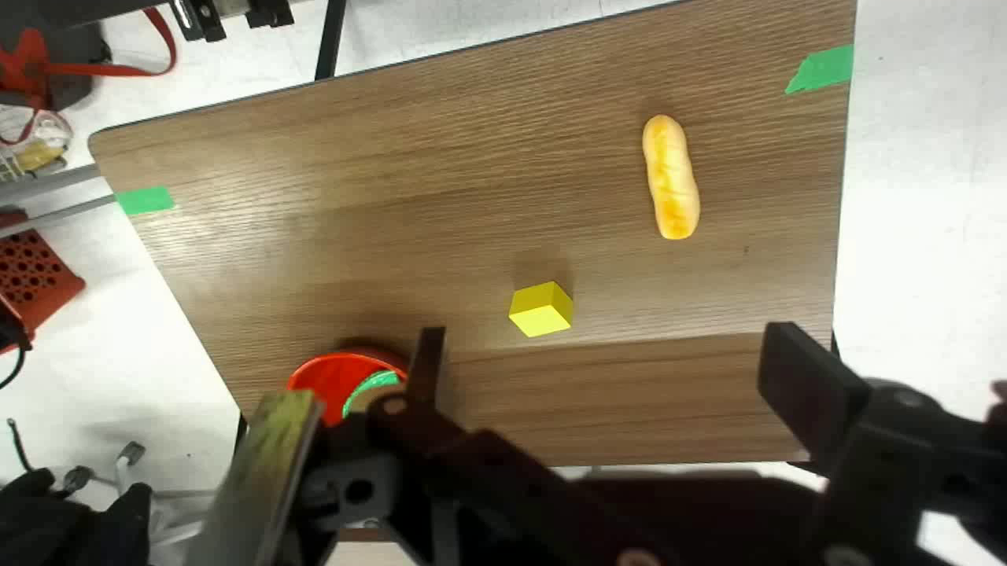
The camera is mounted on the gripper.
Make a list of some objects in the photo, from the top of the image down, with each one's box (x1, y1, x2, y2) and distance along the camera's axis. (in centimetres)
1. green tape: [785, 44, 854, 94]; 39.1 cm
2. green tape: [116, 186, 175, 215]; 54.0 cm
3. red plastic basket: [0, 213, 85, 339]; 140.7 cm
4. yellow cube: [509, 281, 573, 337]; 48.4 cm
5. red bowl: [287, 347, 407, 426]; 60.9 cm
6. green tape: [342, 370, 400, 418]; 57.8 cm

